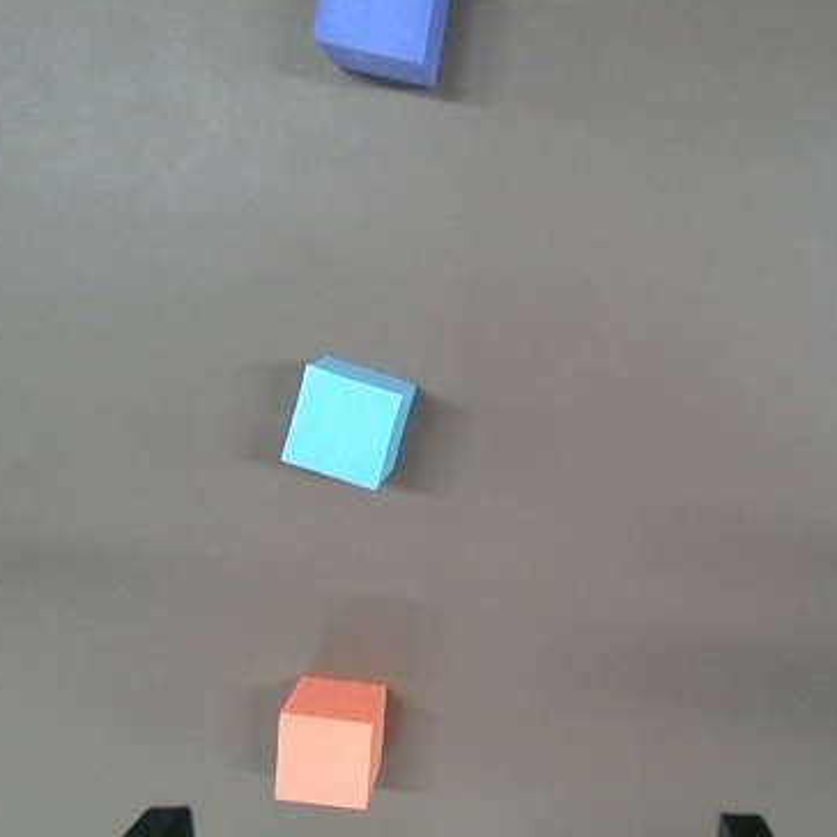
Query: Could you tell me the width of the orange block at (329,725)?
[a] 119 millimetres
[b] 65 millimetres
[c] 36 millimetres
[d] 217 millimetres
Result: [b]
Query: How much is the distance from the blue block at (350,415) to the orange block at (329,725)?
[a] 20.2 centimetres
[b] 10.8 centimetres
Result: [a]
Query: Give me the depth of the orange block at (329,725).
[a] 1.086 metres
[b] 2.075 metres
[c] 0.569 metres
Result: [c]
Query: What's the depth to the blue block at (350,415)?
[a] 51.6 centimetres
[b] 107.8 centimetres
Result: [a]
